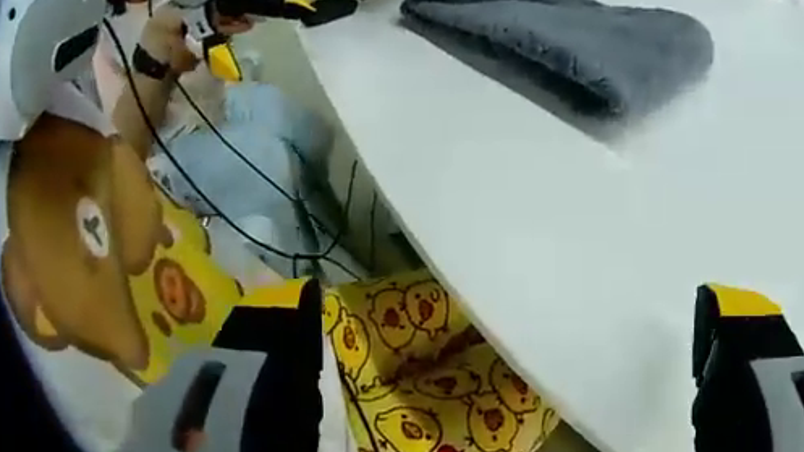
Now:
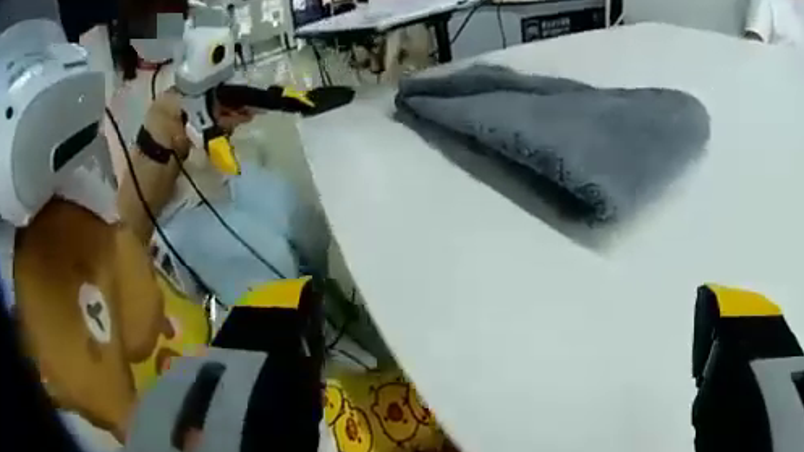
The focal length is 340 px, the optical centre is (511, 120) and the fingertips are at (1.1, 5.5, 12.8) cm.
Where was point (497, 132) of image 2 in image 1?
[511, 31]
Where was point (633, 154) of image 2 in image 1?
[641, 64]
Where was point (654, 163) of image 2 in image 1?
[662, 74]
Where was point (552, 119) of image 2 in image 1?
[563, 25]
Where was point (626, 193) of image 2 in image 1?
[636, 96]
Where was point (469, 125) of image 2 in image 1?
[482, 26]
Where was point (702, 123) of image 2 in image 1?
[707, 46]
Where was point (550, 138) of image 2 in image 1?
[563, 39]
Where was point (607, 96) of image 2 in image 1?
[614, 12]
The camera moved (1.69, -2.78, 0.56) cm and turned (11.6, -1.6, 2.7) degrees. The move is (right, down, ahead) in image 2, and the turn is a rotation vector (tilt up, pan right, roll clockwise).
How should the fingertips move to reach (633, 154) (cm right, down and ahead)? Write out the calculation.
Same point in image 1: (641, 64)
Lens distortion: too large to triangulate
Estimated depth: about 25.9 cm
Right of the camera: about 9.8 cm
Down from the camera: about 2.7 cm
Offset = (right, down, depth) - fingertips = (9.8, 2.7, 25.9) - (1.1, 5.5, 12.8) = (8.7, -2.8, 13.1) cm
Between the fingers? no
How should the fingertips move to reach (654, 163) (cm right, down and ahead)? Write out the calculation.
Same point in image 1: (662, 74)
Lens distortion: too large to triangulate
Estimated depth: about 25.8 cm
Right of the camera: about 11.7 cm
Down from the camera: about 3.5 cm
Offset = (right, down, depth) - fingertips = (11.7, 3.5, 25.8) - (1.1, 5.5, 12.8) = (10.6, -2.0, 13.0) cm
Between the fingers? no
